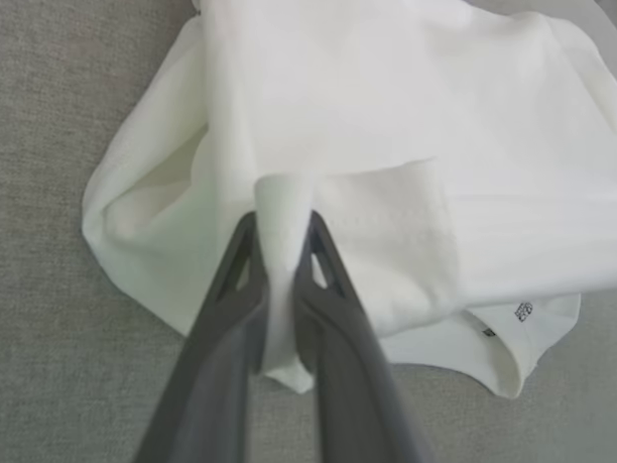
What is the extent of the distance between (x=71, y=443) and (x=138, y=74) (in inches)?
4.95

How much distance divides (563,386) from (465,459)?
0.112 meters

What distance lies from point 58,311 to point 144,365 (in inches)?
1.29

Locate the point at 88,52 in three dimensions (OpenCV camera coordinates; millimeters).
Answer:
(-78, -63, 164)

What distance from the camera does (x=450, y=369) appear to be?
0.889 feet

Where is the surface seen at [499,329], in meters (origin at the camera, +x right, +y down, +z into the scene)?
(0.100, 0.051, 0.279)

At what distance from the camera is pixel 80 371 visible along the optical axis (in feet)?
0.495

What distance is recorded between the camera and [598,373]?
1.233 feet

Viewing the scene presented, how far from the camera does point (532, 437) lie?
309mm

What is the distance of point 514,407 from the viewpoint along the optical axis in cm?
30.4

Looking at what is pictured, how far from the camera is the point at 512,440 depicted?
0.974 feet

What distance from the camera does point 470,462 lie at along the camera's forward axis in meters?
0.271

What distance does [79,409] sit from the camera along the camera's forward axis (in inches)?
5.87

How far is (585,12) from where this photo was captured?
21.61 inches

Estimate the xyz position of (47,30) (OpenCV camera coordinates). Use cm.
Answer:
(-8.9, -6.8, 15.6)
